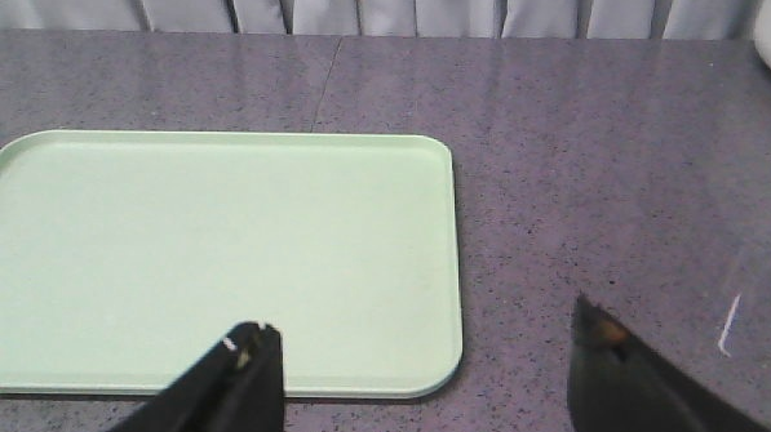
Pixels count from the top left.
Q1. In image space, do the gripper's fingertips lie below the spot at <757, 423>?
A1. no

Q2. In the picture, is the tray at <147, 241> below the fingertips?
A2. no

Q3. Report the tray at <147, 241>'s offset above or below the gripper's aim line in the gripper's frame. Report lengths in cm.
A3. down by 12.5cm

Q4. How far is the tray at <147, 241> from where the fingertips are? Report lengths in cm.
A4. ~39.0cm

